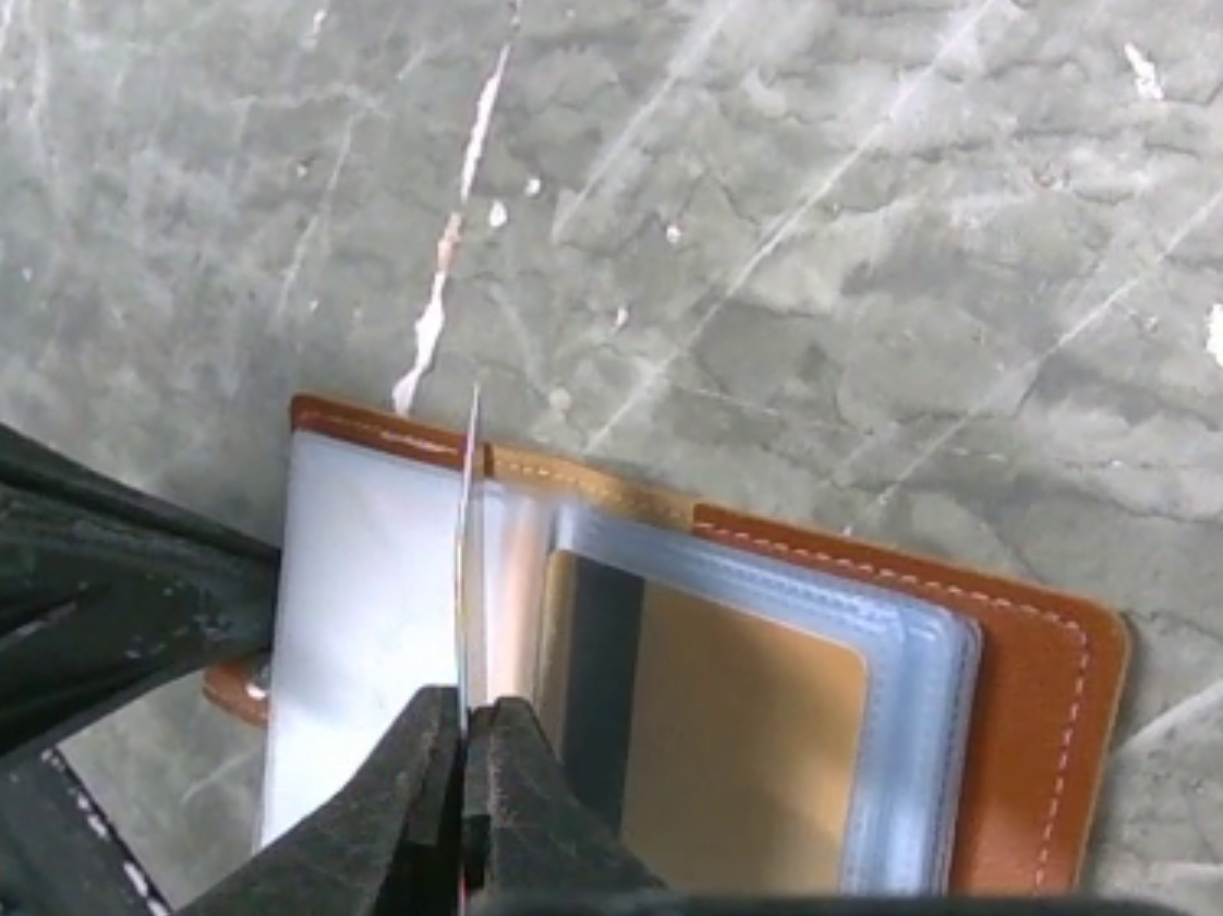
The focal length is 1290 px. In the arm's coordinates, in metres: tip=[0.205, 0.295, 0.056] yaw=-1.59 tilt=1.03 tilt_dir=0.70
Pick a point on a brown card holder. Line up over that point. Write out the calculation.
Brown card holder: at (1057, 649)
Spot straight below the gripper: (708, 651)
Error right in the image ≈ 0.045 m
Error up in the image ≈ 0.008 m
Image right, in the arm's axes = (cos(yaw), sin(yaw)) = (cos(-1.59), sin(-1.59)) = (-0.019, -1.000)
Image up, in the arm's axes = (-sin(yaw), cos(yaw)) = (1.000, -0.019)
Move = error right × image right + error up × image up = 0.045 × (-0.019, -1.000) + 0.008 × (1.000, -0.019) = (0.007, -0.045) m
Target = tip + move = (0.205, 0.295) + (0.007, -0.045) = (0.212, 0.250) m
Length of the move = √(0.007² + (-0.045)²) = 0.046 m
Lined up to begin with (within 0.02 m)? 0.046 ≥ 0.02, so no
